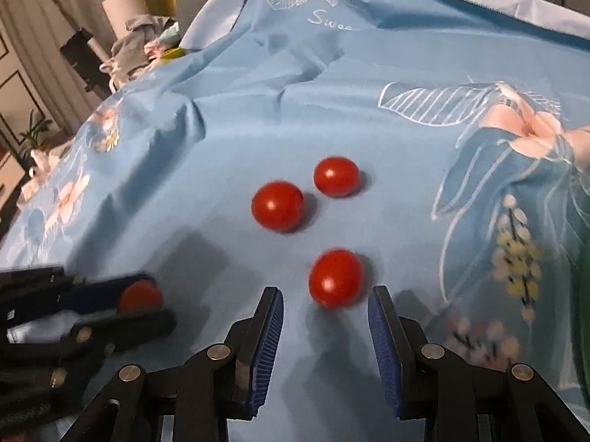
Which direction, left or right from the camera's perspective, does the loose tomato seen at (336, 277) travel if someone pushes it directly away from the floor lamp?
right
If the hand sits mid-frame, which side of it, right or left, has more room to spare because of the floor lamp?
right
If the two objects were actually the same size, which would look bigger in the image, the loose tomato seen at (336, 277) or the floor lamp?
the loose tomato
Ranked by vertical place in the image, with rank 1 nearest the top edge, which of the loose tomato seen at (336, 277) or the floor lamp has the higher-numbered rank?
the loose tomato
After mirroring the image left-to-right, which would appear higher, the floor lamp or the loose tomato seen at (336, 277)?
the floor lamp
